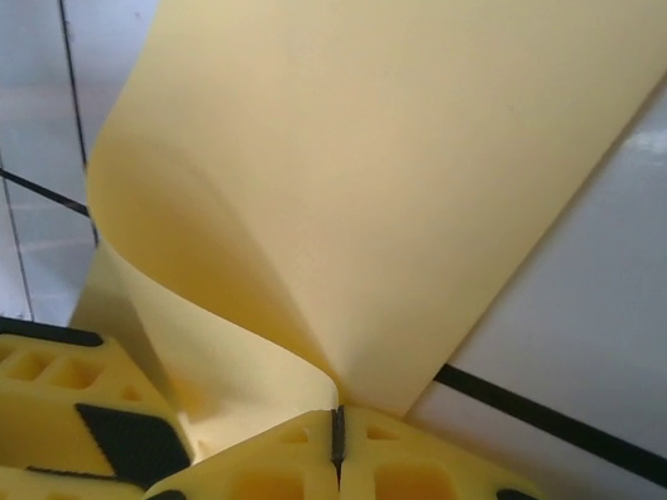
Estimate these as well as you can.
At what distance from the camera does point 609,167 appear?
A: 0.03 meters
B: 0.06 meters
B
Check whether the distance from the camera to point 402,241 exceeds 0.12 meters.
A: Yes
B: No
B
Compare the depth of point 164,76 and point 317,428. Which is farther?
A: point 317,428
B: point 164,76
B
